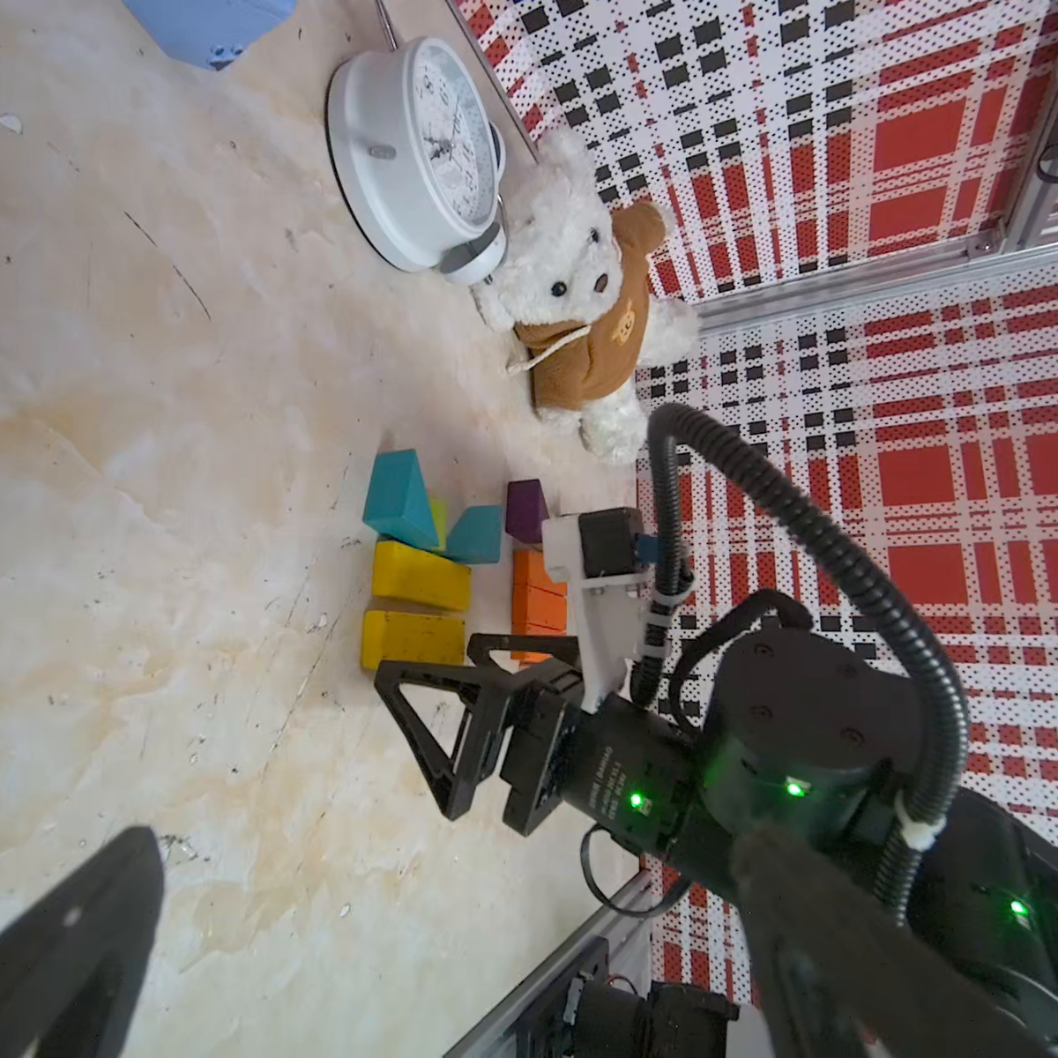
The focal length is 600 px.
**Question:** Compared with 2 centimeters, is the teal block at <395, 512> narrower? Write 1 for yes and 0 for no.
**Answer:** 0

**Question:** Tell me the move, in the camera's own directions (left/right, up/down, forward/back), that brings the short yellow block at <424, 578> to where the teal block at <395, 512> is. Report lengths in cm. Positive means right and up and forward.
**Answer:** [-1.5, 3.8, -3.3]

